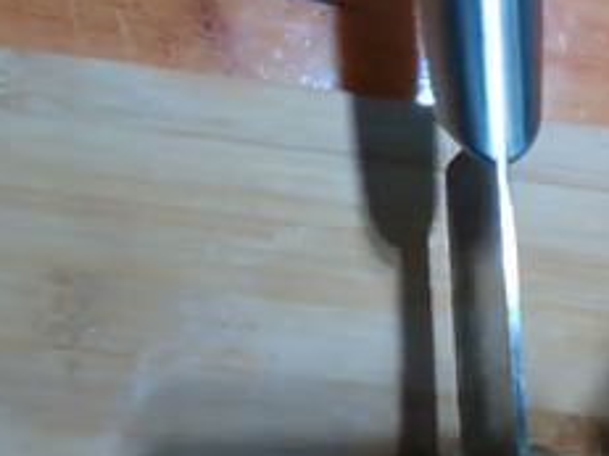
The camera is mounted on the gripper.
What's the depth to point (504, 412)? 7.1 inches
What's the length of the vector from point (504, 412) to point (72, 188)? 6.1 inches
From this vantage point, how far off is point (560, 320)? 11.8 inches
Tell me how far into the scene point (72, 188) sits, measured from the camera. 11.9 inches
So how far away from us is point (43, 417) in this picture? 11.8 inches
Depth estimate for point (138, 9), please. 12.7 inches
